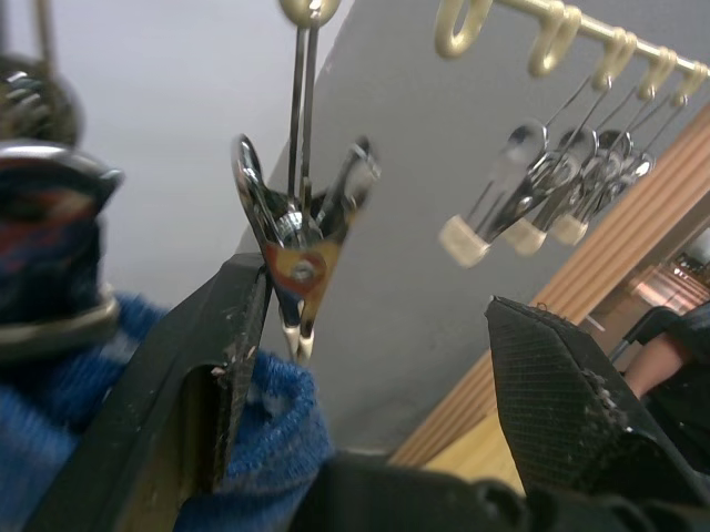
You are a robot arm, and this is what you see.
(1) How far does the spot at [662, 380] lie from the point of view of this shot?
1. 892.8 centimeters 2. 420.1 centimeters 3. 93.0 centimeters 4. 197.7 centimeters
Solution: 3. 93.0 centimeters
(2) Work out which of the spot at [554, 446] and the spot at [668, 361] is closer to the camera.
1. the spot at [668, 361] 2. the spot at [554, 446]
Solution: 2. the spot at [554, 446]
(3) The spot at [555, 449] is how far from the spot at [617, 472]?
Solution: 1.0 centimeters
